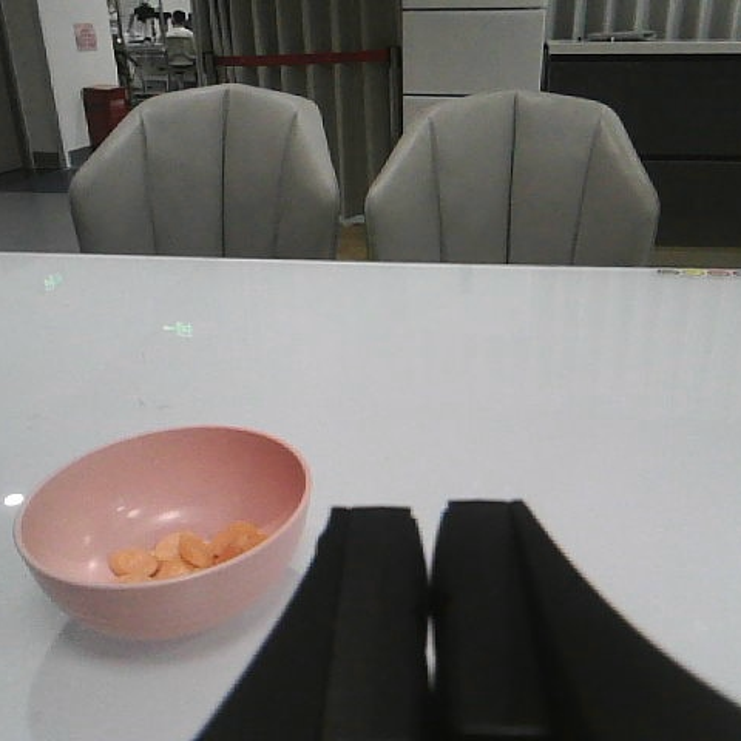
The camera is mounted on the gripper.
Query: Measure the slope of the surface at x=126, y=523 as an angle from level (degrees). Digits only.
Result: 51
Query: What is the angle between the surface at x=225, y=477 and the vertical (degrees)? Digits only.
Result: 17
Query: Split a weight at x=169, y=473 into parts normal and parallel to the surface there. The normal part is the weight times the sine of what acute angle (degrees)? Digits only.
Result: 33
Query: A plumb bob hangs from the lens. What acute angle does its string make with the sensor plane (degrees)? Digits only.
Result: 24
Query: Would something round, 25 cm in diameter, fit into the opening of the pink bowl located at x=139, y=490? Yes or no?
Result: no
